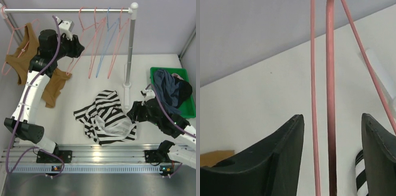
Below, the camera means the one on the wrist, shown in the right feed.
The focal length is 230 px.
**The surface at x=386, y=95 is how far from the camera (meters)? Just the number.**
0.571

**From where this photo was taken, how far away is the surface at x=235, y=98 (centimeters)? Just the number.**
59.9

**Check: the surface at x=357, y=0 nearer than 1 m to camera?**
Yep

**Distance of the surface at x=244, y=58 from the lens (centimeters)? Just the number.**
61.1

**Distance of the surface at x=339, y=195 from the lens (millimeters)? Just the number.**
492

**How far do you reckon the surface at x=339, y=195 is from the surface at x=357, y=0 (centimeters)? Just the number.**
49.8

